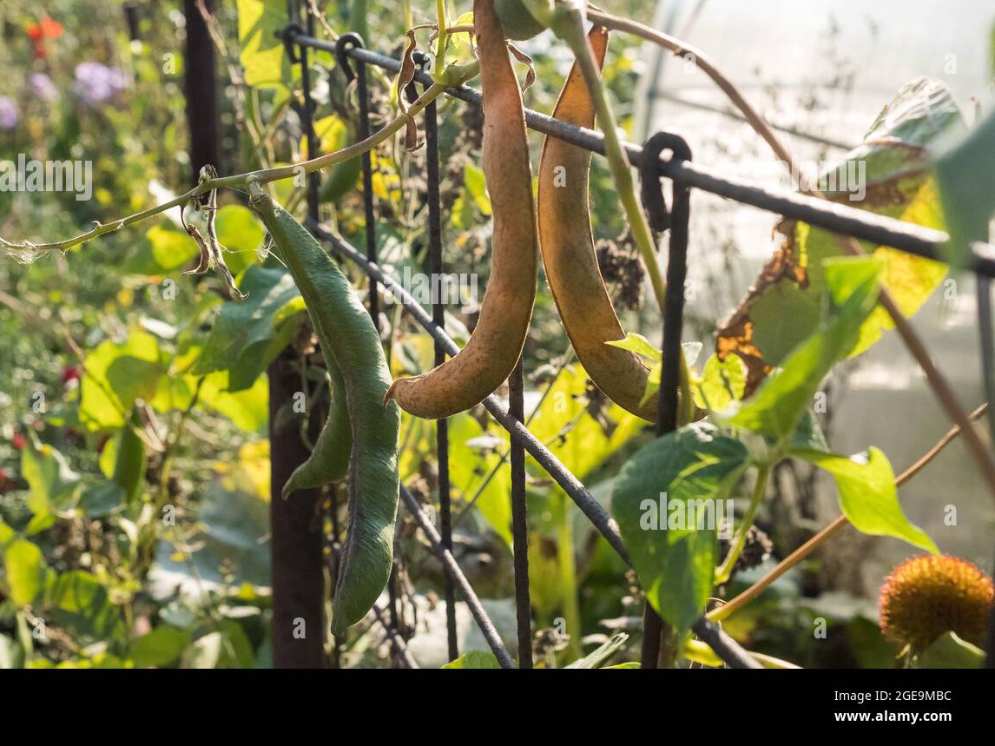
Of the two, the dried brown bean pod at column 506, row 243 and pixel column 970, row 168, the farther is the dried brown bean pod at column 506, row 243.
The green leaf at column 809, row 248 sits 0.51 m from the camera.
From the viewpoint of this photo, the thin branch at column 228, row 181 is 0.57 m away.
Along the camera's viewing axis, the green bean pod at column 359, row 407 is 0.58 m out.
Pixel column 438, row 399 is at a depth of 0.55 m.
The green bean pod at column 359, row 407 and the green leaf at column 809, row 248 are 0.18 m apart.
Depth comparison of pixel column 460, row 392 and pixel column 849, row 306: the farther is pixel column 460, row 392.
